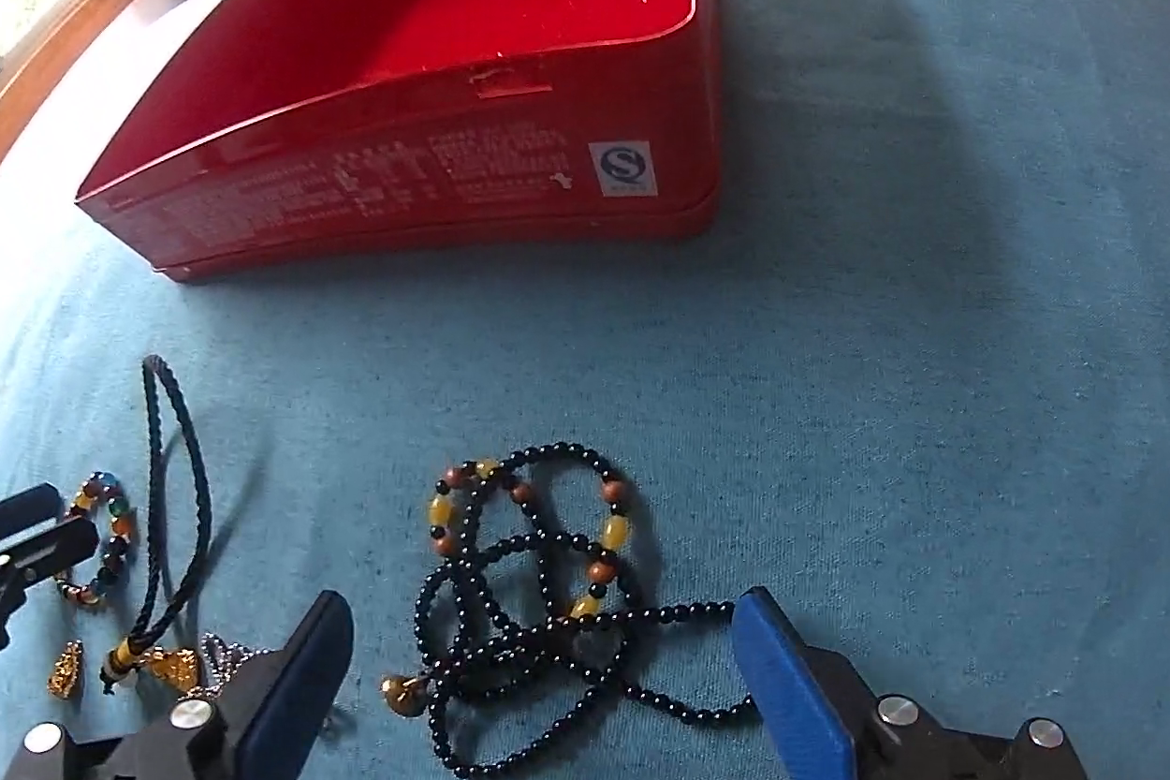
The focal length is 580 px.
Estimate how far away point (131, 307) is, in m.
0.233
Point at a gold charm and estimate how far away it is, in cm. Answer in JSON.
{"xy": [70, 667], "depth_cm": 17.6}
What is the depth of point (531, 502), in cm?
14.1
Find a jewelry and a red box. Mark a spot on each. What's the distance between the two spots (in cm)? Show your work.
Jewelry: at (481, 670), depth ≈ 13.3 cm
Red box: at (284, 134), depth ≈ 13.2 cm
Offset in the image plane ≈ 15.2 cm
Depth offset = 13.3 − 13.2 = 0.1 cm
Straight-line distance = √(offset in the image plane² + depth offset²) = √(15.2² + 0.1²) = 15.2 cm
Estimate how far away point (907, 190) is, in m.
0.139
